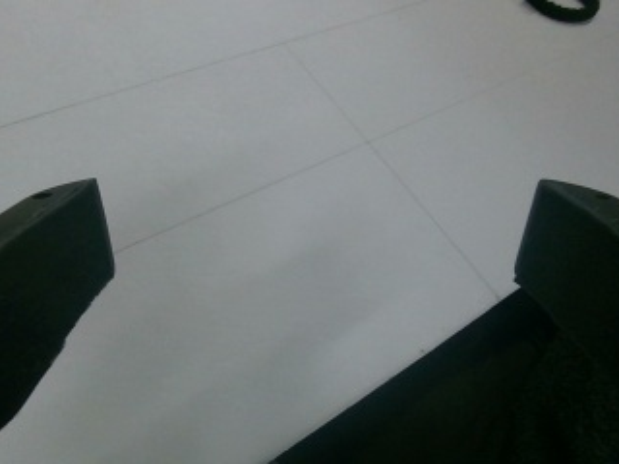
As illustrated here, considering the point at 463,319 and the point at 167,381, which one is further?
the point at 463,319

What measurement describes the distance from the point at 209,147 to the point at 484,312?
0.514ft

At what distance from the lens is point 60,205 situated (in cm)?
7.0

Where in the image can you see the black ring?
[563,6]

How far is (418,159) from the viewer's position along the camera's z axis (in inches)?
9.39

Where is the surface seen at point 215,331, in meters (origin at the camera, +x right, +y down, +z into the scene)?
(-0.039, 0.041, 0.171)

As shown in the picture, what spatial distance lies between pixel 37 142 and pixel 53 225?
164 millimetres

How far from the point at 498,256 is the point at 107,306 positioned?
0.185 metres

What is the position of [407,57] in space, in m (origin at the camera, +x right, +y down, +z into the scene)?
(0.064, -0.116, 0.281)

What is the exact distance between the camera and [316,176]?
219 millimetres

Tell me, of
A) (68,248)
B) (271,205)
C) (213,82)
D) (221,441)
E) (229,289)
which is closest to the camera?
(68,248)

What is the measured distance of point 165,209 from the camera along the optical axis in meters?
0.193

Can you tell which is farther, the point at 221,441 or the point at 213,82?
the point at 213,82

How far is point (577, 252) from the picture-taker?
0.075m

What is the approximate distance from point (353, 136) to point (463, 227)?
77mm

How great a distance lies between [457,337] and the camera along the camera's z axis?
0.196m

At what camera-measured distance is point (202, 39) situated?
0.838 ft

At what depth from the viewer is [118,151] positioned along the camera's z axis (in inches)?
8.03
